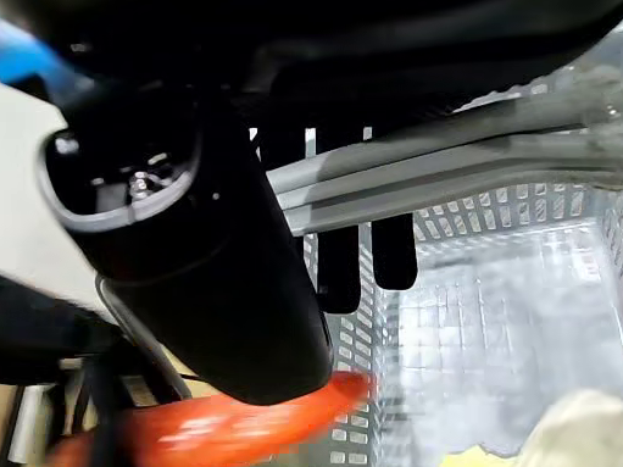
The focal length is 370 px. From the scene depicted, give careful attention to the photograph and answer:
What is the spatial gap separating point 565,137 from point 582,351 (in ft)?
0.932

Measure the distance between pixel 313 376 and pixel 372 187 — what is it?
0.050 m

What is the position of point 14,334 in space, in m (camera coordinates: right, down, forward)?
(-0.113, 0.039, 0.138)

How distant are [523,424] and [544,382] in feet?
0.125

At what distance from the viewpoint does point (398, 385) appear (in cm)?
34.7

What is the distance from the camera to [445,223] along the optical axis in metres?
0.373

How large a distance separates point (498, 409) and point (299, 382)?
0.289 metres

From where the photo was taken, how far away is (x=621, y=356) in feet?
0.930

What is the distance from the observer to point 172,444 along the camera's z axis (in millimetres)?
146

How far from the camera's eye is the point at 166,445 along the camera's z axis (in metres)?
0.145

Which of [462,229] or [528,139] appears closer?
[528,139]

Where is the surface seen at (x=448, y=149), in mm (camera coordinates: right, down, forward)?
(32, -20, 87)

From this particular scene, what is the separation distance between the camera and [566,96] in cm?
8.9

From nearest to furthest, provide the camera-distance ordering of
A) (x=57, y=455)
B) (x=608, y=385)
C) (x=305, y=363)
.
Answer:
(x=305, y=363) < (x=57, y=455) < (x=608, y=385)

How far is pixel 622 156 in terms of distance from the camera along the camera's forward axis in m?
0.090

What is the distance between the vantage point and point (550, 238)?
0.347m

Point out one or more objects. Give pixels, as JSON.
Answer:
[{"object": "leafy vegetable", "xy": [576, 461]}]

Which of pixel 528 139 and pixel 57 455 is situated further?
pixel 57 455
